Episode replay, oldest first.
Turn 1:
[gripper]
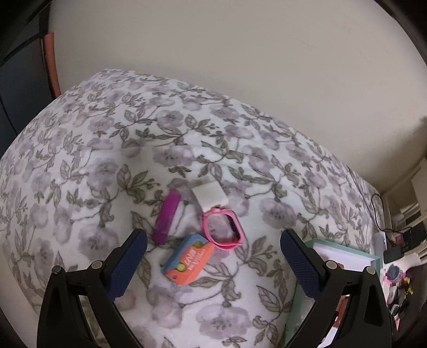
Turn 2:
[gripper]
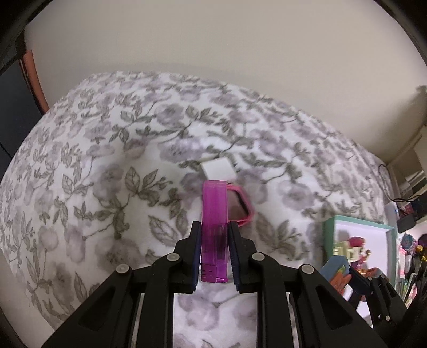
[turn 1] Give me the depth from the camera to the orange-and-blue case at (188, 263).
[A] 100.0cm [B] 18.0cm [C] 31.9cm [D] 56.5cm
[B] 18.0cm
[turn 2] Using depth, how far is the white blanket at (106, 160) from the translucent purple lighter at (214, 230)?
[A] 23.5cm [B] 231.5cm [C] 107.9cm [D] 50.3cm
[A] 23.5cm
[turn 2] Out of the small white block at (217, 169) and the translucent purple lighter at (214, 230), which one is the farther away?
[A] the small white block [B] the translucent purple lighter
[A] the small white block
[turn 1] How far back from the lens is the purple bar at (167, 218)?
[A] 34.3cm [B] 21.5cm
[B] 21.5cm
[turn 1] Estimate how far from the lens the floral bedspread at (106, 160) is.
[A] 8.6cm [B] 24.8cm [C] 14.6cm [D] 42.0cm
[B] 24.8cm
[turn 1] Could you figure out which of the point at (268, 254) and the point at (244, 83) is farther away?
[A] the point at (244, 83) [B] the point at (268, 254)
[A] the point at (244, 83)
